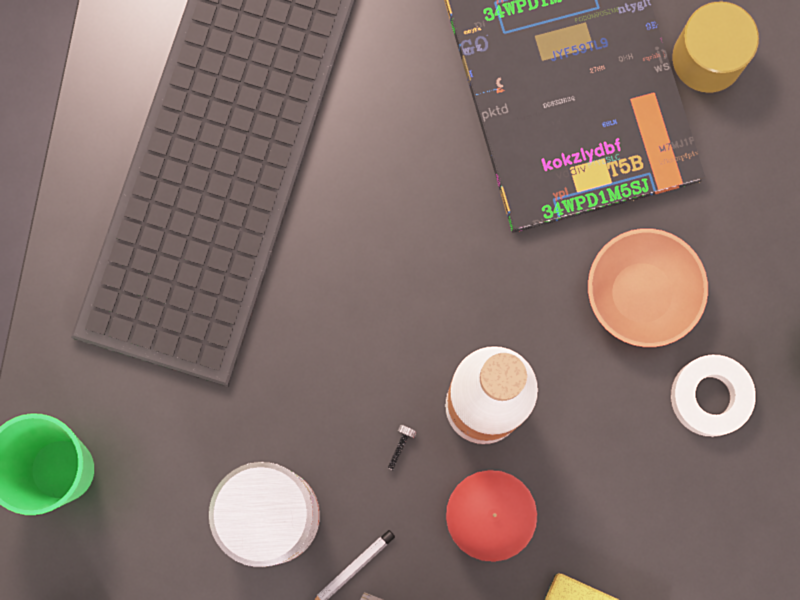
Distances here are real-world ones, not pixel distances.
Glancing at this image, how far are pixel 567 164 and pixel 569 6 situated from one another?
0.433 feet

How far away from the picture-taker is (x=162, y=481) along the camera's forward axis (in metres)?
1.19

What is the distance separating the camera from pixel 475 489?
1137 mm

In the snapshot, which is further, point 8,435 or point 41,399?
point 41,399

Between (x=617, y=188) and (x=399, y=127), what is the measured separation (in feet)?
0.60

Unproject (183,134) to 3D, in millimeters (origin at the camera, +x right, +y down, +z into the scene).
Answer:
(-174, -133, 1219)

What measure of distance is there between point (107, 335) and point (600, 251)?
0.39 meters

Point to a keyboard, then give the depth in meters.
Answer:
(212, 182), 1.213 meters

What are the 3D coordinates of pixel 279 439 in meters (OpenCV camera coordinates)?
(-0.095, 0.110, 1.199)

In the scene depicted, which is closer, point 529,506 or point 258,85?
point 529,506

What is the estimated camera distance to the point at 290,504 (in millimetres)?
1082

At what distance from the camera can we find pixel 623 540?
118.7 cm

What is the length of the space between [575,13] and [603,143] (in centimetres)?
11.1

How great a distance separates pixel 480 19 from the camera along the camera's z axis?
4.053 feet

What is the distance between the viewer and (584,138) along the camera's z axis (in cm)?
122.0

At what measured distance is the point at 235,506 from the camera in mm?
1082

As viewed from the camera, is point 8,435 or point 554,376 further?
point 554,376

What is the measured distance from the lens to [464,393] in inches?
41.18
